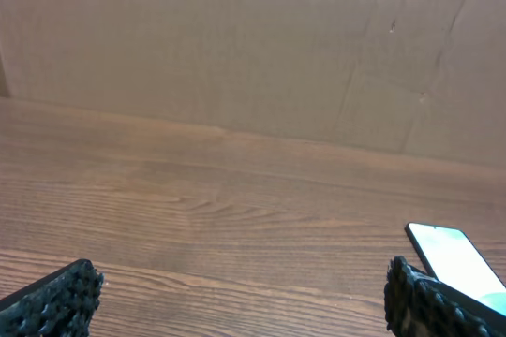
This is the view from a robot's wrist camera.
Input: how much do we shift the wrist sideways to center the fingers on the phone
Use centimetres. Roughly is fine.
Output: It comes to 24 cm right.
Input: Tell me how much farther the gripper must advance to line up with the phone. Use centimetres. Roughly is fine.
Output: Around 19 cm to go.
